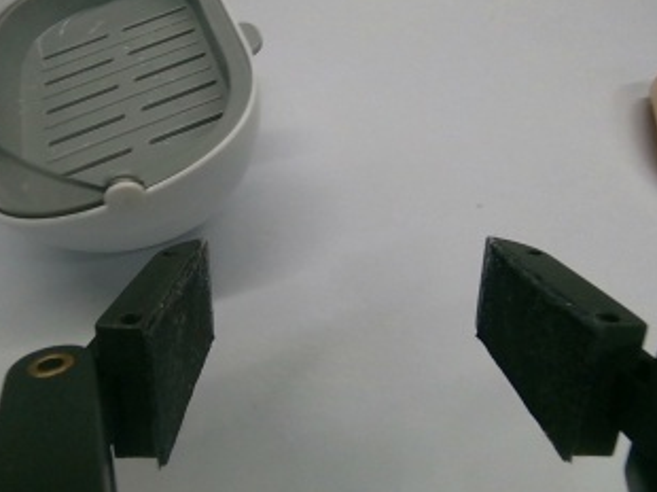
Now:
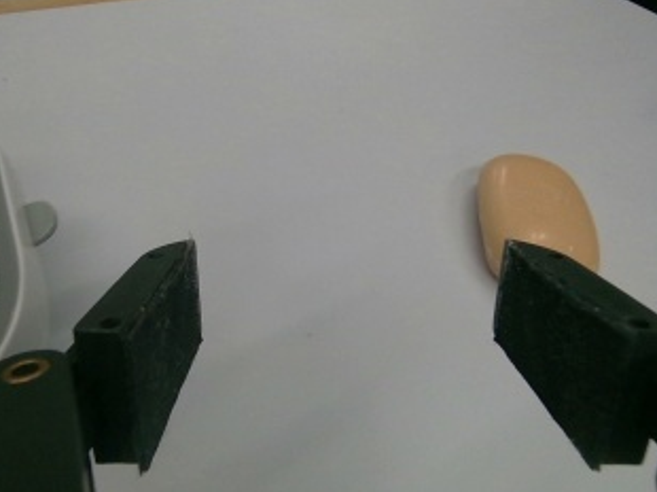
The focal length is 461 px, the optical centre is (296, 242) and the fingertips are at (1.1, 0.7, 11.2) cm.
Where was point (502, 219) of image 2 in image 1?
out of view
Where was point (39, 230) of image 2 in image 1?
[252, 41]
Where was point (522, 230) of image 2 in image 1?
out of view
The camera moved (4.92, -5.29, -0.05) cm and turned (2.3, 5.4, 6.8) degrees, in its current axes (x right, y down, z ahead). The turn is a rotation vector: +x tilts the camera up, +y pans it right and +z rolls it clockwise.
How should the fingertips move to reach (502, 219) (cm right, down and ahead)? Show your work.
In image 1: out of view, so can't triangulate
Depth: about 22.4 cm
Right of the camera = (x - centre x) * depth / focal length = (502 - 296) * 22.4 / 461 = 10.0 cm
Down from the camera = (y - centre y) * depth / focal length = (219 - 242) * 22.4 / 461 = -1.1 cm
Offset = (right, down, depth) - fingertips = (10.0, -1.1, 22.4) - (1.1, 0.7, 11.2) = (8.9, -1.8, 11.2) cm
Is that point where the fingertips would close? no
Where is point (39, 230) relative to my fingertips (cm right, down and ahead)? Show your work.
In image 1: (252, 41)
Lens distortion: small
With the camera's turn undone = (252, 41) rotated by (-2.3, -5.4, -6.8) degrees = (186, 69)
Shift in y = 69 - 230 = -161 px
Pixels from centre = 69 - 242 = -173 px
Depth = (focal length * move down - pixels from centre * move ahead) / shift = (461 * (-5.29) - (-173) * (-0.05)) / (-161) = (-2438.69 - 8.65) / (-161) = -2447.34 / (-161) = 15.2 cm
Right of the camera = (x - centre x) * depth / focal length = (39 - 296) * 15.2 / 461 = -8.5 cm
Down from the camera = (y - centre y) * depth / focal length = (230 - 242) * 15.2 / 461 = -0.4 cm
Offset = (right, down, depth) - fingertips = (-8.5, -0.4, 15.2) - (1.1, 0.7, 11.2) = (-9.6, -1.1, 4.0) cm
Is that point where the fingertips would close? no
